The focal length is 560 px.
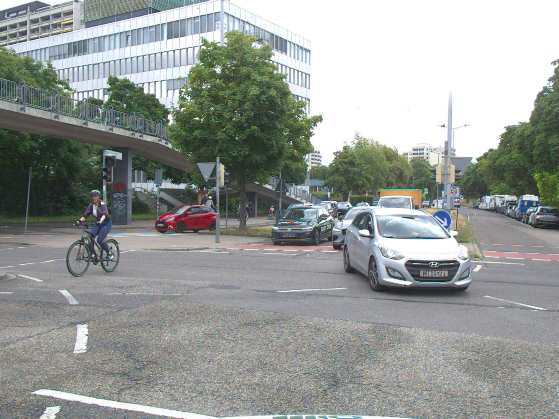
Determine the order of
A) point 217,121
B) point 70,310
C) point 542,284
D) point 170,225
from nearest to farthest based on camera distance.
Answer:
1. point 70,310
2. point 542,284
3. point 217,121
4. point 170,225

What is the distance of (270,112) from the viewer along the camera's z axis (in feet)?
88.4

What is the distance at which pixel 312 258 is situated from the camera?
640 inches

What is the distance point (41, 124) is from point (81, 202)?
17.2m

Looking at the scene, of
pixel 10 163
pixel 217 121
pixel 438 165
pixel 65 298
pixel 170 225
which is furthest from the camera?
pixel 10 163

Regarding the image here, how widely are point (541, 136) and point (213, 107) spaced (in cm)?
2345

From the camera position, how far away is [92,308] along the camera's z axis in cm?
823

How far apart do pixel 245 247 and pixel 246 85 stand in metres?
7.89

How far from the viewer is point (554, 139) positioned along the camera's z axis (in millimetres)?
35718

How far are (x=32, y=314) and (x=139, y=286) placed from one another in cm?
278

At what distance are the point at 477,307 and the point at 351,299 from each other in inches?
78.0

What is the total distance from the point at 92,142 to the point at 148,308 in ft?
87.1

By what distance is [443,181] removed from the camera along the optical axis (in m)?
19.9

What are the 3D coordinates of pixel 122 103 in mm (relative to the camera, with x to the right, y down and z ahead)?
(-13090, -8451, 47319)

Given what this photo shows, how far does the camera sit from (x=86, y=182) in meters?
46.7

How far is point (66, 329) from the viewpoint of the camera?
6.82m

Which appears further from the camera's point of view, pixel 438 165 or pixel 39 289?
pixel 438 165

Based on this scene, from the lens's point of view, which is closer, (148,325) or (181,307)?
(148,325)

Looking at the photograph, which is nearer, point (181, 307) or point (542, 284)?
point (181, 307)

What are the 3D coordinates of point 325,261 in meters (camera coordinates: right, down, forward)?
(1.24, 1.35, 15.27)

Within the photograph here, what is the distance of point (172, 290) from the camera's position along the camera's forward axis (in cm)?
1018

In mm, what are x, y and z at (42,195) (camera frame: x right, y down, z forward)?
(-17028, -993, 40803)

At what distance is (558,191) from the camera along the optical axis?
153ft
